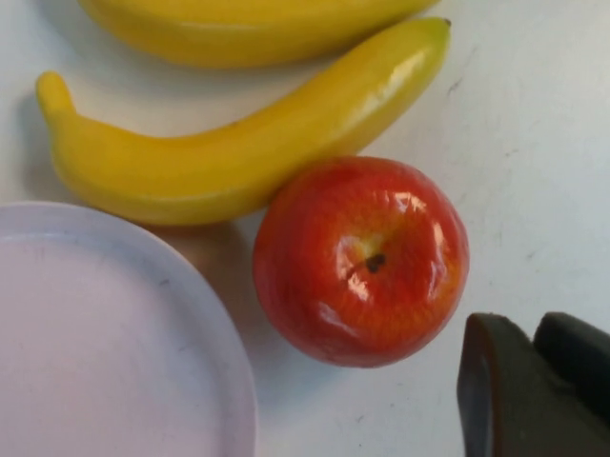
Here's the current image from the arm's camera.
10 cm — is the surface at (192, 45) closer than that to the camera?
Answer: No
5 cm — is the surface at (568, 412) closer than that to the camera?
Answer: No
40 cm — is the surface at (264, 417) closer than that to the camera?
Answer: Yes
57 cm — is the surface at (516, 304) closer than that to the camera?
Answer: Yes
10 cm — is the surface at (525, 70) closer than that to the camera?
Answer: No
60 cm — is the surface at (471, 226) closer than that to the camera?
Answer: Yes
